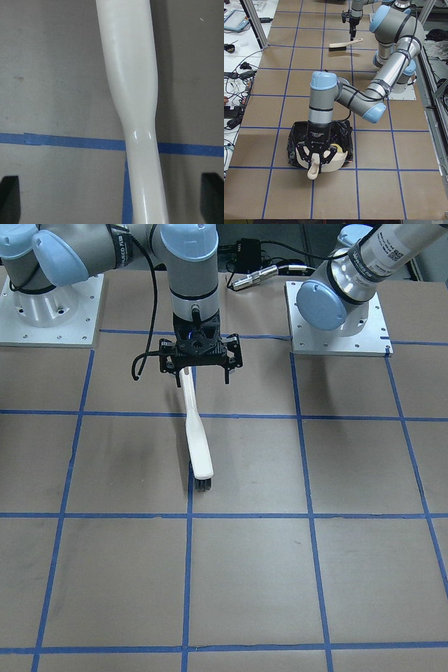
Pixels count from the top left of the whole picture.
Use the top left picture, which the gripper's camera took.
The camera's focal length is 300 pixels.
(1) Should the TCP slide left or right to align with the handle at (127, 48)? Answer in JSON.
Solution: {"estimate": "right"}
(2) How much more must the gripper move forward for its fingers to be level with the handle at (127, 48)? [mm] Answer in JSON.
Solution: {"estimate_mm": 58}
